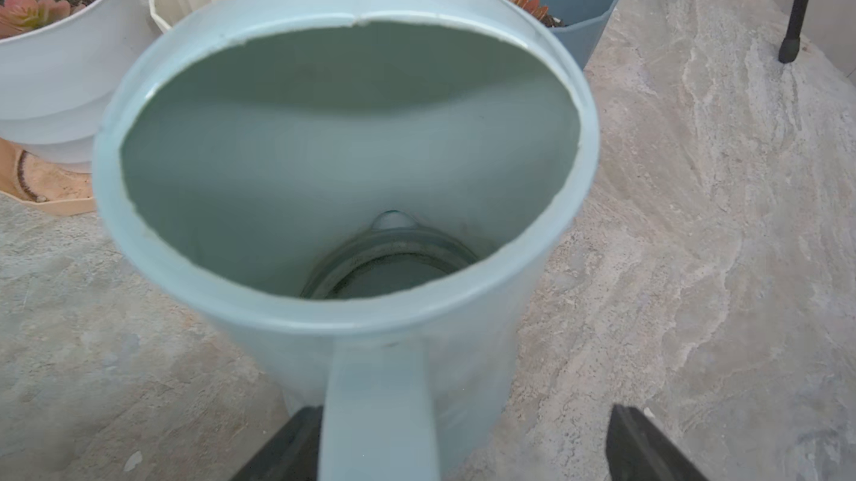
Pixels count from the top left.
> what in-plane offset gets the end effector aligned with the pink-green succulent in the wrist cam view
27.3cm left, then 6.8cm up
> Determine the left-right offset of the white pot seen at (x=35, y=82) from the fingertips.
24.6cm left
> Along the line the hand is pointing, how far ahead of the fingertips does the white pot seen at (x=35, y=82) lie?
around 16.8cm
> To line the tool tip up with the white pot seen at (x=35, y=82), do you move up or down in the image?
up
> What is the depth gap between the gripper fingertips and the pink-green succulent, along the approach direction only?
around 20.4cm
